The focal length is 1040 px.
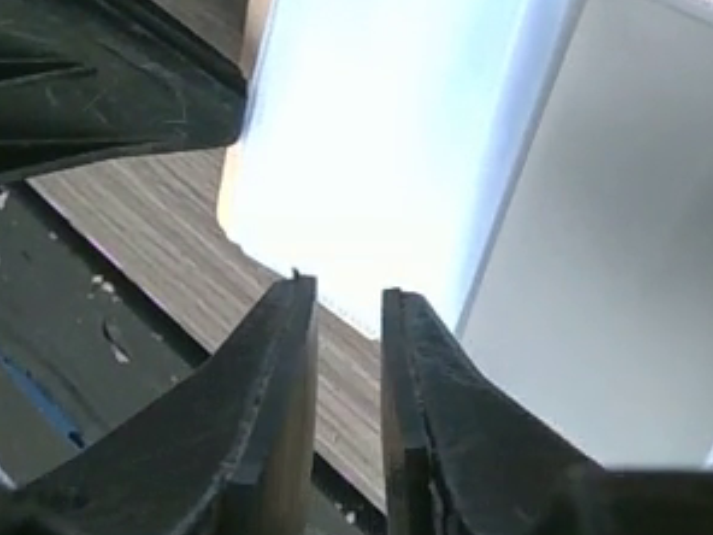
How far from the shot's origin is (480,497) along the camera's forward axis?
7.4 centimetres

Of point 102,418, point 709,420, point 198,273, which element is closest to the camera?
point 709,420

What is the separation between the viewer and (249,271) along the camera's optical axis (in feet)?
0.872

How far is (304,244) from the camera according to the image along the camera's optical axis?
9.38 inches

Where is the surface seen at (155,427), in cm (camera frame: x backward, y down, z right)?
(-9.3, 1.4, -1.8)

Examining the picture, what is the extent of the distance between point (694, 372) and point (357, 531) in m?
0.110

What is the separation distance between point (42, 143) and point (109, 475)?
160mm

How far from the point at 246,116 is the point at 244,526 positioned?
0.175 metres

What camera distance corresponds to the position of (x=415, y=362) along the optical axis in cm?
11.0

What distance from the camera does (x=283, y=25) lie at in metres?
0.225

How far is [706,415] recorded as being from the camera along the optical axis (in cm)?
18.4

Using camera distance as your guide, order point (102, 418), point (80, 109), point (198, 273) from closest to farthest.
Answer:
point (80, 109), point (198, 273), point (102, 418)

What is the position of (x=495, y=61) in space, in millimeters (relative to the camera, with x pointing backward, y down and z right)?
(-192, -39, 26)

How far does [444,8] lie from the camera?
0.197 meters

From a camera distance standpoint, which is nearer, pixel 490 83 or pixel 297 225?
pixel 490 83

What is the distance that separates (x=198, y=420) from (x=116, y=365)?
229 millimetres

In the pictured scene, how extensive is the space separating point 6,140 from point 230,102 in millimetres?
50

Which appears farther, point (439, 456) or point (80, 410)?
point (80, 410)

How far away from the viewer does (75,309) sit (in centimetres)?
32.2

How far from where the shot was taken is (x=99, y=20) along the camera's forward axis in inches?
8.15

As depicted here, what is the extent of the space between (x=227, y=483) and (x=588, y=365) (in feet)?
0.425

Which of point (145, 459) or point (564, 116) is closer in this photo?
point (145, 459)

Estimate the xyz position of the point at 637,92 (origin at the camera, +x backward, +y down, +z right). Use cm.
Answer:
(-17.7, -3.0, 4.8)
